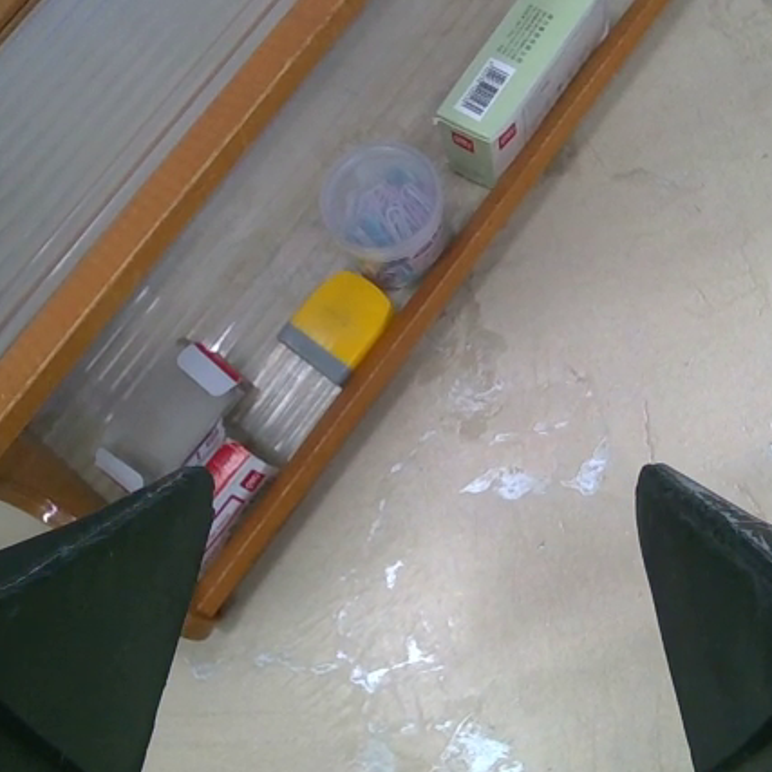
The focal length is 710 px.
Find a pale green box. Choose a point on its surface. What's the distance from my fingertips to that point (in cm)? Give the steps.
Where the fingertips would meet: at (422, 482), depth ~ 14.8 cm
Pale green box: at (546, 37), depth ~ 34.4 cm
Ahead = object depth - fingertip depth = 34.4 - 14.8 = 19.6 cm
Right of the fingertips ~ 5.0 cm
Down from the fingertips ~ -18.6 cm
Distance = sqrt(ahead**2 + right**2 + down**2) = sqrt(19.6**2 + 5.0**2 + (-18.6)**2) = 27.5 cm
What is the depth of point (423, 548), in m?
0.34
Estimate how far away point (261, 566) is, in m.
0.36
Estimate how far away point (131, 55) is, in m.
0.26
